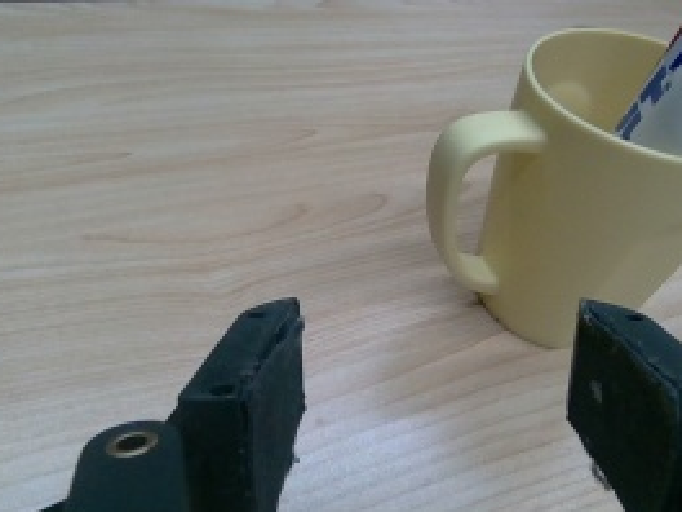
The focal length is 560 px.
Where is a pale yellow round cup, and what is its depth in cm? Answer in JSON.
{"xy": [608, 208], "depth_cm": 17.6}
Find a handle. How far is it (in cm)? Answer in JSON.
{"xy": [481, 135], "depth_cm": 17.4}
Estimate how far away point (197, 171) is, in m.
0.280
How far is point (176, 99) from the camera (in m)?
0.318
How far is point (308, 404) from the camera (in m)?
0.207
